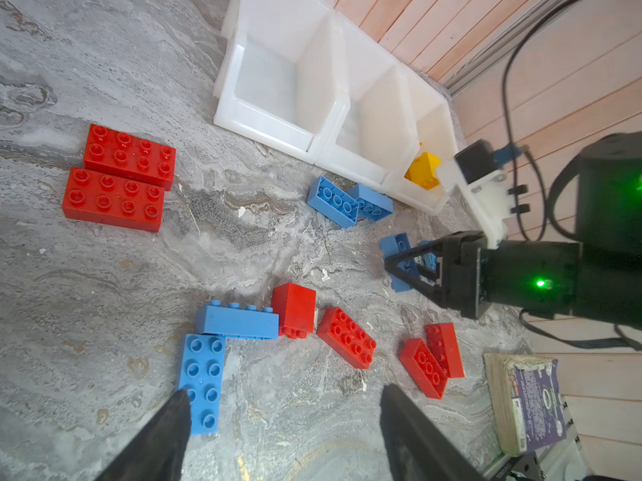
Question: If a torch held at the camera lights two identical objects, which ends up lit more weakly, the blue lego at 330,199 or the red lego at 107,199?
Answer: the blue lego

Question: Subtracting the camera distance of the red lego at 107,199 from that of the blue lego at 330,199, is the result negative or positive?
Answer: positive

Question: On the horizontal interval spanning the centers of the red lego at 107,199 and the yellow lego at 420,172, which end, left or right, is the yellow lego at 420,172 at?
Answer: right

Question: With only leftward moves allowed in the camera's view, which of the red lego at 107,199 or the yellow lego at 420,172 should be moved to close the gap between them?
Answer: the yellow lego

